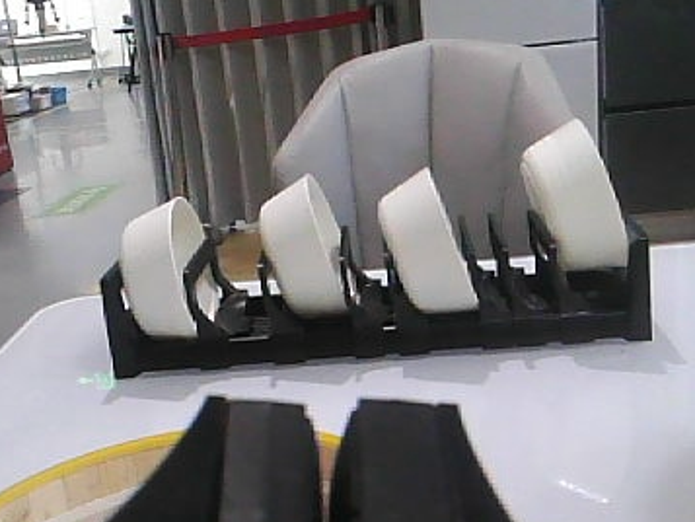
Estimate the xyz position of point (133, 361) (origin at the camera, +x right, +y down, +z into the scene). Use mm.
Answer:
(-165, 77, 731)

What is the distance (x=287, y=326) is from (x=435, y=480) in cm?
63.9

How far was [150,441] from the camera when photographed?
0.483m

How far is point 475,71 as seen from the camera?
1569mm

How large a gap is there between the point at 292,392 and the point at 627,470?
0.242 m

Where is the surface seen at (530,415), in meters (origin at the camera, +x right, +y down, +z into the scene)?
(0.116, 0.098, 0.609)

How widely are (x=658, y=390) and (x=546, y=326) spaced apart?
104 mm

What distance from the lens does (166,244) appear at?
28.30 inches

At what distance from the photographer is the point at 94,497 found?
1.546 ft

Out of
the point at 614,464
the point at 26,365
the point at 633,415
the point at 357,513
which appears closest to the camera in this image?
the point at 357,513

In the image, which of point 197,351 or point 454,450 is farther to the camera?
point 197,351

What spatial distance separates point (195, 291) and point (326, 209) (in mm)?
139

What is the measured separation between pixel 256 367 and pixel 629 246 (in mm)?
290

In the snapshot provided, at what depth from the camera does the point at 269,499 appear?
0.306 feet

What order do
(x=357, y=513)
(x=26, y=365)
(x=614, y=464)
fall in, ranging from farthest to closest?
1. (x=26, y=365)
2. (x=614, y=464)
3. (x=357, y=513)

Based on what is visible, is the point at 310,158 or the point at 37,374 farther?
the point at 310,158

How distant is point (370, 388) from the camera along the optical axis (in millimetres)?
672

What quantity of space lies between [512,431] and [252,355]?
22.3cm

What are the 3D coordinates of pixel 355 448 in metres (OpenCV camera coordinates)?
(0.001, 0.020, 0.103)

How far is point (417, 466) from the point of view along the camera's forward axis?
10.0cm

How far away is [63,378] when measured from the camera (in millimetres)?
748

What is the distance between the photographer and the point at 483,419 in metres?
0.610

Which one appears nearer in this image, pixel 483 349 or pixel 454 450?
pixel 454 450
